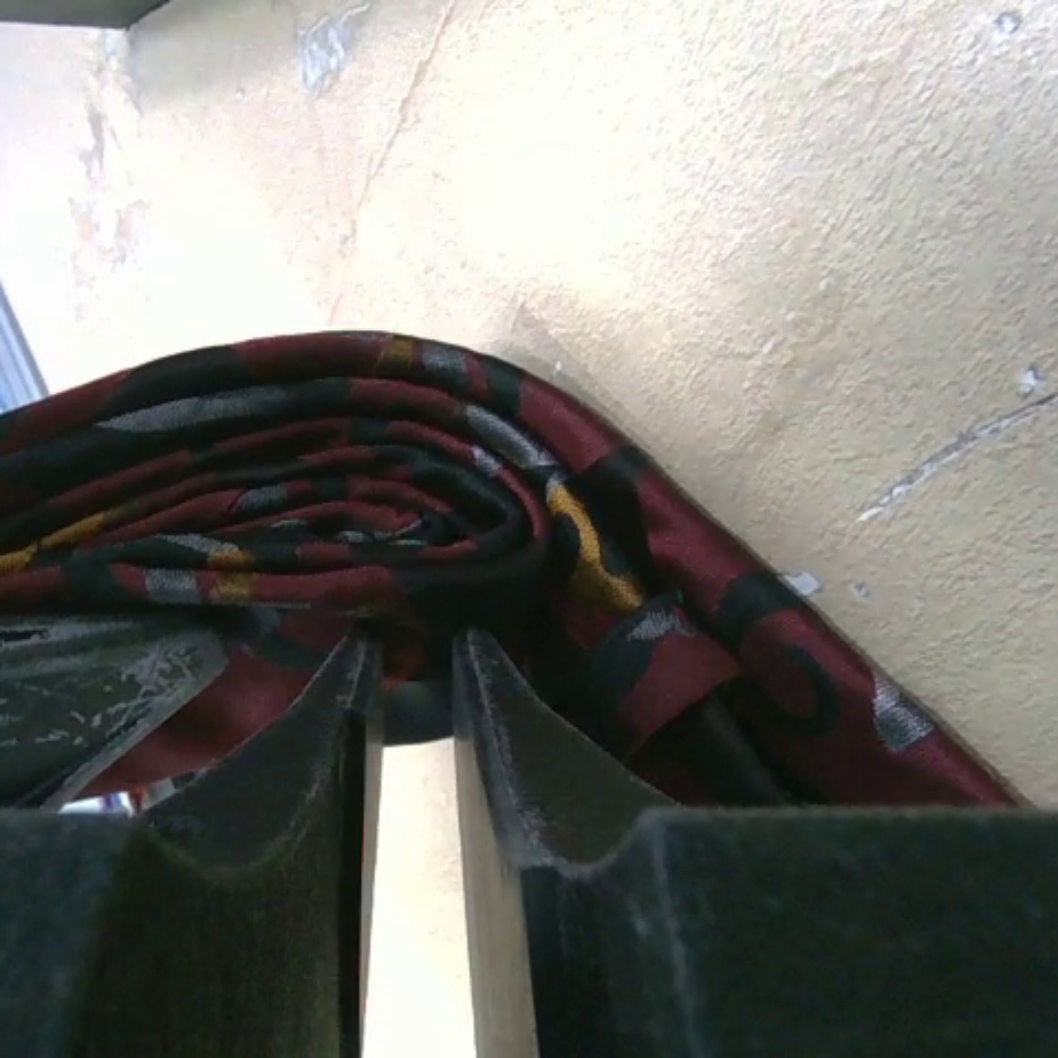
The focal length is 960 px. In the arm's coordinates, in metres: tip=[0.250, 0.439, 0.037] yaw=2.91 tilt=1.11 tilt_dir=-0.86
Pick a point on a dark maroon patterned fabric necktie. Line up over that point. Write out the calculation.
Dark maroon patterned fabric necktie: at (316, 483)
Spot straight below the gripper: (417, 642)
Offset right in the image ≈ -0.010 m
Offset up in the image ≈ 0.025 m
Image right, in the arm's axes = (cos(yaw), sin(yaw)) = (cos(2.91), sin(2.91)) = (-0.973, 0.230)
Image up, in the arm's axes = (-sin(yaw), cos(yaw)) = (-0.230, -0.973)
Move = offset right * image right + offset up * image up = -0.010 * (-0.973, 0.230) + 0.025 * (-0.230, -0.973) = (0.004, -0.027) m
Target = tip + move = (0.250, 0.439) + (0.004, -0.027) = (0.254, 0.412) m
Distance to move = sqrt(0.004^2 + (-0.027)^2) = 0.027 m
Lined up before moving (within 0.02 m)? 0.027 >= 0.02, so no
